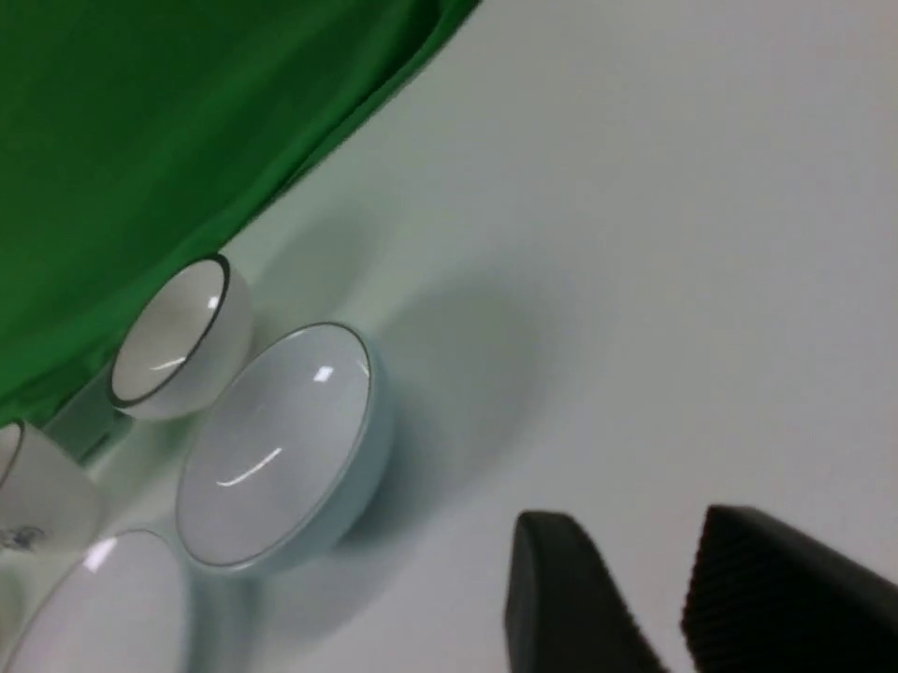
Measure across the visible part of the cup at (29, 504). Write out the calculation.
Actual size ~ 6.8 cm
Edges: (8, 548), (59, 447)
Apparent size = sqrt((59 - 8)**2 + (548 - 447)**2) = 113 px
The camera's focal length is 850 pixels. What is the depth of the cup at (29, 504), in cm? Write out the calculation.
Depth = focal length * actual size / apparent size = 850 * 6.8 / 113 = 51.2 cm
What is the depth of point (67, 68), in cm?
59.6
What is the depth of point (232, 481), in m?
0.449
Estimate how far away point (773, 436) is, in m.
0.262
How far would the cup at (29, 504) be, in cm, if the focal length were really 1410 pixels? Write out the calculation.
Depth = focal length * actual size / apparent size = 1410 * 6.8 / 113 = 84.8 cm
